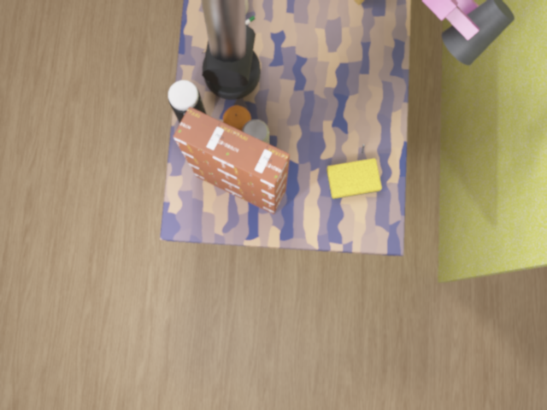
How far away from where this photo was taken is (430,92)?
2.023 metres

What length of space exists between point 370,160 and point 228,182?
31.6 cm

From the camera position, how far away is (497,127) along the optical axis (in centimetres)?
147.2

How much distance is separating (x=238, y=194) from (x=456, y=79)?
3.103 feet

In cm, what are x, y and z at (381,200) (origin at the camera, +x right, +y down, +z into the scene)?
(23.1, -1.0, 128.8)

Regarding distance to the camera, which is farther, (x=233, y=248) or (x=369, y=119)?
(x=233, y=248)

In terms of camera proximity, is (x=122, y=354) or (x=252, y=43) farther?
(x=122, y=354)

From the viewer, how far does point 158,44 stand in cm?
205.1

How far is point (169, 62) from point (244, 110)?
868mm

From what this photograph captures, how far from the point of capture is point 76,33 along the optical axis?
6.749 feet

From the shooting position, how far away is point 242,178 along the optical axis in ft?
3.490

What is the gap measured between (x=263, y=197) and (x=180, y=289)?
860 millimetres

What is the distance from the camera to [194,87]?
46.07 inches

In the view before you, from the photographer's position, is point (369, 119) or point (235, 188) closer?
point (235, 188)

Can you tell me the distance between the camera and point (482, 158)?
156.4cm

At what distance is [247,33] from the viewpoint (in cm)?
121.2

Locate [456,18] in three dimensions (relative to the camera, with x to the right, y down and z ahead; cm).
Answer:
(28.7, -29.3, 94.6)

